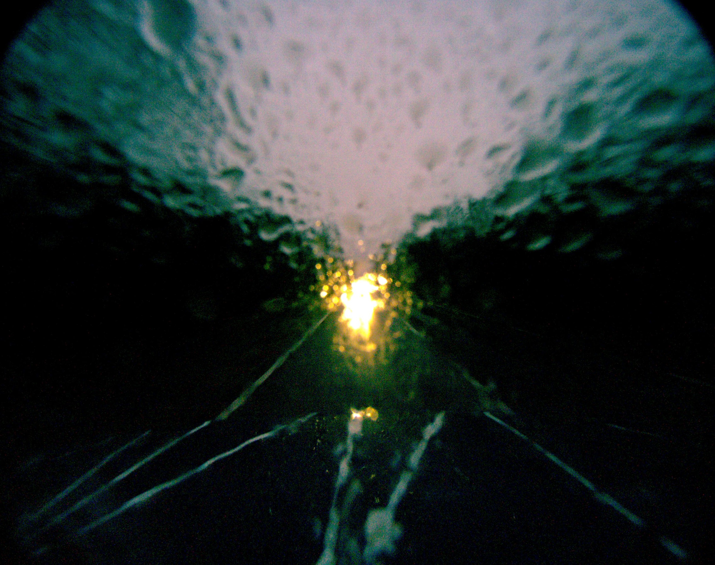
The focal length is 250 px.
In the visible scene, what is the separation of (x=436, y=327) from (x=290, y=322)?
670cm

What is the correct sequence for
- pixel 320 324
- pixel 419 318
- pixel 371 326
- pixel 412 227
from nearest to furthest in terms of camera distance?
pixel 371 326, pixel 320 324, pixel 419 318, pixel 412 227

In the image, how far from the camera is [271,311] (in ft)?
57.1

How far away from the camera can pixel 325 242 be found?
190ft

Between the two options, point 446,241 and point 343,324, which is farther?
point 446,241

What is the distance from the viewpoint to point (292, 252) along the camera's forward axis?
3103 cm

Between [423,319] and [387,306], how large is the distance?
597 cm

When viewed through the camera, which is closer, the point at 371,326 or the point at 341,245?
the point at 371,326

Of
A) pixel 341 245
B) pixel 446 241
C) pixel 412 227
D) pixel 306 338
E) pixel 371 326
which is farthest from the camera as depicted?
pixel 412 227

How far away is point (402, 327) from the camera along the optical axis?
9.27 metres

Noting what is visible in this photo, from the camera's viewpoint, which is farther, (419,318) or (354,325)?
(419,318)

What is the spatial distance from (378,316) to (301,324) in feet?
12.2

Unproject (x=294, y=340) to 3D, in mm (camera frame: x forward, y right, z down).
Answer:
(8009, -2045, 1742)

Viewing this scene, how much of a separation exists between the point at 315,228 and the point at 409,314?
44971 millimetres

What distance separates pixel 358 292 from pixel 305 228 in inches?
1140

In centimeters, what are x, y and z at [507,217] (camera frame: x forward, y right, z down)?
(3787, 2235, -1018)

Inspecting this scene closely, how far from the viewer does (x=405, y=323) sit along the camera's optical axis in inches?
391

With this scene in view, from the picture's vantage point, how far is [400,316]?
1191 cm

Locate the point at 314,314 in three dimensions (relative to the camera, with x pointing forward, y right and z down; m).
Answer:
(14.72, -2.62, 1.73)

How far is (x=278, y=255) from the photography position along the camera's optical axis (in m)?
31.8

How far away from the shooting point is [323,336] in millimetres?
8036

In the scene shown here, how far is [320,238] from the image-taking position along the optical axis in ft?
179

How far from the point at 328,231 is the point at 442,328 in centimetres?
4838
